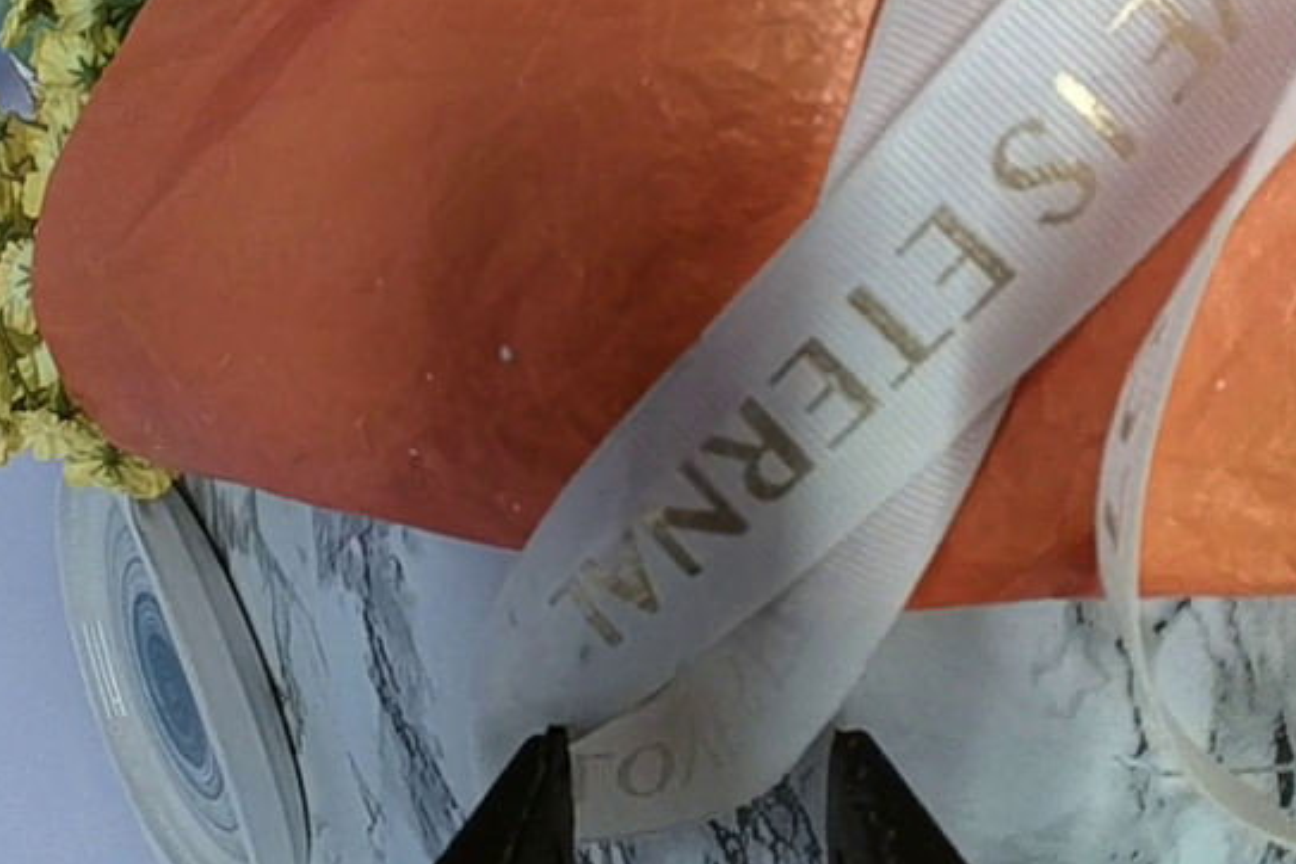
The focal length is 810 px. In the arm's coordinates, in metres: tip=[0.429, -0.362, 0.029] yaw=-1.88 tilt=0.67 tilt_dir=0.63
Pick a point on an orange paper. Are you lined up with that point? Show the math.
Orange paper: at (509, 120)
Going straight down, the gripper lands at: (706, 763)
Offset right in the image ≈ -0.007 m
Offset up in the image ≈ 0.078 m
Image right, in the arm's axes = (cos(yaw), sin(yaw)) = (cos(-1.88), sin(-1.88)) = (-0.304, -0.953)
Image up, in the arm's axes = (-sin(yaw), cos(yaw)) = (0.953, -0.304)
Move = offset right * image right + offset up * image up = -0.007 * (-0.304, -0.953) + 0.078 * (0.953, -0.304) = (0.076, -0.017) m
Target = tip + move = (0.429, -0.362) + (0.076, -0.017) = (0.505, -0.379) m
Distance to move = sqrt(0.076^2 + (-0.017)^2) = 0.078 m
Lined up (within 0.02 m)? 0.078 >= 0.02, so no
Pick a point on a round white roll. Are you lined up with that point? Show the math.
Round white roll: at (163, 693)
Going straight down, the gripper lands at: (706, 763)
Offset right in the image ≈ -0.248 m
Offset up in the image ≈ -0.080 m (measured parallel to the ground, though from here the point appears above the landing spot)
Image right, in the arm's axes = (cos(yaw), sin(yaw)) = (cos(-1.88), sin(-1.88)) = (-0.304, -0.953)
Image up, in the arm's axes = (-sin(yaw), cos(yaw)) = (0.953, -0.304)
Move = offset right * image right + offset up * image up = -0.248 * (-0.304, -0.953) + (-0.080) * (0.953, -0.304) = (-0.001, 0.261) m
Target = tip + move = (0.429, -0.362) + (-0.001, 0.261) = (0.428, -0.101) m
Distance to move = sqrt((-0.001)^2 + 0.261^2) = 0.261 m
Lined up (within 0.02 m)? 0.261 >= 0.02, so no
